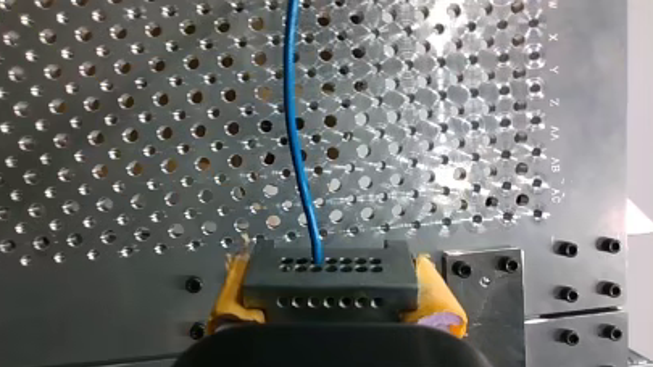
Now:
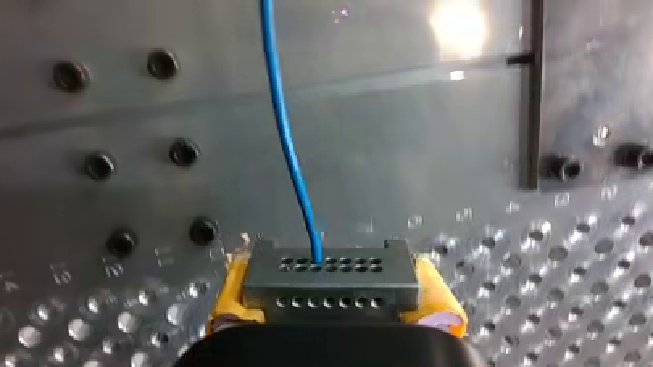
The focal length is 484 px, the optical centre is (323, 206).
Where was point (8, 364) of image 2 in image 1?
out of view
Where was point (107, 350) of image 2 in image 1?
out of view
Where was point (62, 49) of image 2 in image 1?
[196, 315]
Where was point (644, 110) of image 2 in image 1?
[513, 356]
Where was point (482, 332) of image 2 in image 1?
out of view
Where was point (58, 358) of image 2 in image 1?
out of view
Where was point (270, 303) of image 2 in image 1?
moved
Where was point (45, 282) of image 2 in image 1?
out of view
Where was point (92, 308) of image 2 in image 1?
out of view
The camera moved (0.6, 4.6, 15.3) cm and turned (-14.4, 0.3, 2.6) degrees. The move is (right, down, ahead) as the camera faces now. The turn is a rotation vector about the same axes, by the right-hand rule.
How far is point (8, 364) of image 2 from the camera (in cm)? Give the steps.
In image 1: out of view, so can't triangulate
Depth by eye ≈ 20.1 cm
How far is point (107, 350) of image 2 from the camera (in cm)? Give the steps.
In image 1: out of view, so can't triangulate
Depth by eye ≈ 20.3 cm
